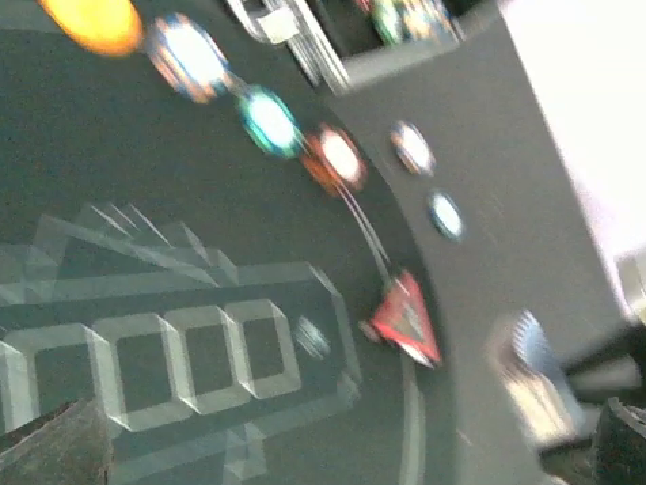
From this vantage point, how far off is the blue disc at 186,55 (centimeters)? Roughly 32.5 cm
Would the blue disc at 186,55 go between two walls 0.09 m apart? Yes
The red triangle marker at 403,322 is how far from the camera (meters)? Roughly 0.380 m
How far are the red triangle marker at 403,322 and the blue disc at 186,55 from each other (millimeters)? Roughly 227 mm
